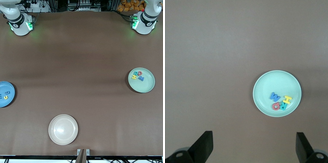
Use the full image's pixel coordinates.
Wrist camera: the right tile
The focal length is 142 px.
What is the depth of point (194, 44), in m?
0.572
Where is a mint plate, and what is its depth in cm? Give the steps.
Pixel: (273, 82)
Endpoints: (252, 90), (301, 96)
Size in pixels = √((301 - 252)² + (96 - 90)²) = 49 px
Actual size ≈ 20.0 cm
Depth = focal length × actual size / size in pixels = 142 × 20.0 / 49 = 58.0 cm
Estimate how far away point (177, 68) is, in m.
0.595
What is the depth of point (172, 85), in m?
0.612
